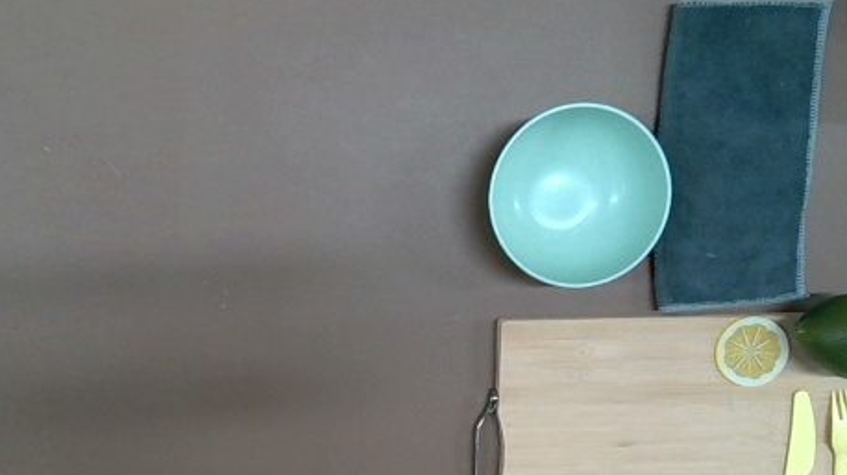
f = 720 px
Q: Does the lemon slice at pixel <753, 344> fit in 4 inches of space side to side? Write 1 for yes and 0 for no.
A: 1
